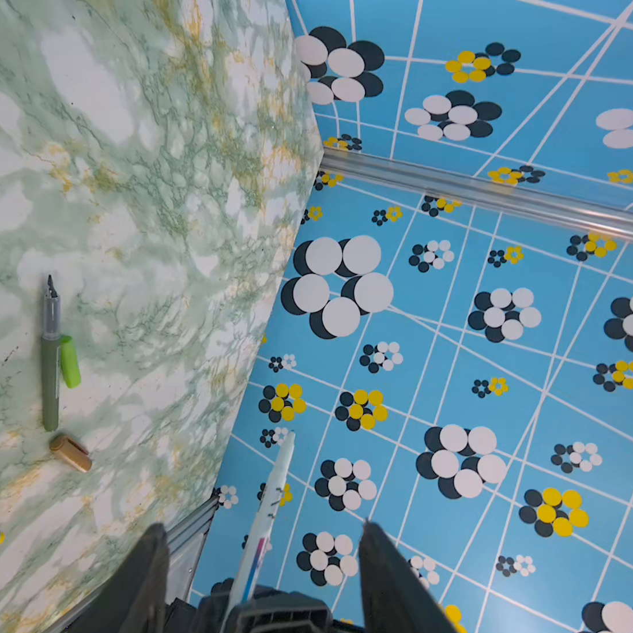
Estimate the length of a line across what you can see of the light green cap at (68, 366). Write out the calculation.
True size: about 4.4 cm
Endpoints: (63, 336), (73, 388)
Apparent size = sqrt((73 - 63)^2 + (388 - 336)^2) = 53 px
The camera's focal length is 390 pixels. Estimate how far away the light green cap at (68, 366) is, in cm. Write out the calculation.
Depth = focal length * true size / apparent size = 390 * 4.4 / 53 = 32.4 cm
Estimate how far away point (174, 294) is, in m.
0.43
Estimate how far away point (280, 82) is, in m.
0.51
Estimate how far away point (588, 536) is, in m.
0.66
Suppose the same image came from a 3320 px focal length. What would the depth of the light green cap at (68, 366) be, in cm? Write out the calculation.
Depth = focal length * true size / apparent size = 3320 * 4.4 / 53 = 275.6 cm
